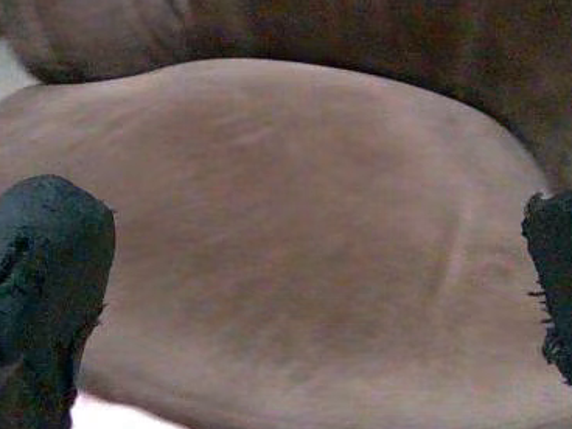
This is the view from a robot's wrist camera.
Q1. point (24, 280) vs point (434, 280), which is further away
A1. Point (434, 280)

Q2. the depth at point (167, 356) (centimetres)? A rough figure will do. Say it as you would aloud.
A2. Forty-five centimetres

Q3. Find the depth of point (56, 69). (Unit: centimetres) A rough figure will do. Say it as you would aloud.
A3. Eighty centimetres

Q4. Is point (157, 291) less than 100 centimetres away from where the picture was taken?
A4. Yes

